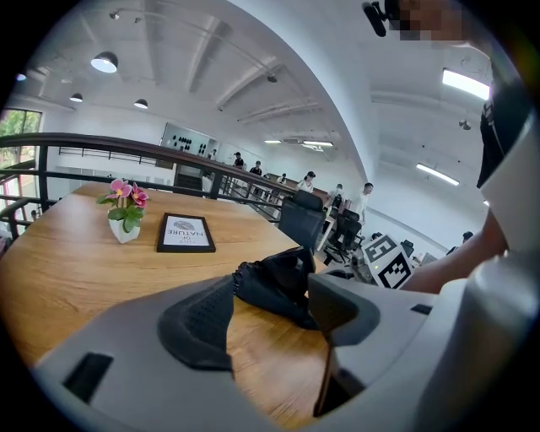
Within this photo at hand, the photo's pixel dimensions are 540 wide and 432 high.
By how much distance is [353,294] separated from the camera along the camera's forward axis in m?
0.05

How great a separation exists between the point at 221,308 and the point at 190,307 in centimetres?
3.0

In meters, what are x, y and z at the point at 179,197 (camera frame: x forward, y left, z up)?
(0.581, 0.478, 0.090)

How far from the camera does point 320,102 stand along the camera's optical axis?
1173 millimetres

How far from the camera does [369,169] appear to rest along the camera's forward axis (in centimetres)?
281.6

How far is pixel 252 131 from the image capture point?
5.33 metres

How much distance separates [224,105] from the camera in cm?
384.0

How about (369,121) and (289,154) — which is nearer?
(369,121)

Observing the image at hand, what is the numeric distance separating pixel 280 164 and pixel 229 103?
3.18 meters

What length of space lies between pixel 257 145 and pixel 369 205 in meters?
5.26

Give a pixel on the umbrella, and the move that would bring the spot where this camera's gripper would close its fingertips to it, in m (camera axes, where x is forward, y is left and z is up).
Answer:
(274, 283), offset (0.106, 0.001, -0.073)

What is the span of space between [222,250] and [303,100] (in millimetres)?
3882

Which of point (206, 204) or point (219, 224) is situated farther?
point (206, 204)

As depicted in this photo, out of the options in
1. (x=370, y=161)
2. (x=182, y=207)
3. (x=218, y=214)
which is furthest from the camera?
(x=370, y=161)

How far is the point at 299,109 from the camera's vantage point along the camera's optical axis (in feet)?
9.48

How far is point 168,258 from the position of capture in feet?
0.77

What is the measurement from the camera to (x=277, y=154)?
5393 millimetres

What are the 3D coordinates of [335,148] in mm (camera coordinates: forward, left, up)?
(4055, -2351, 2380)
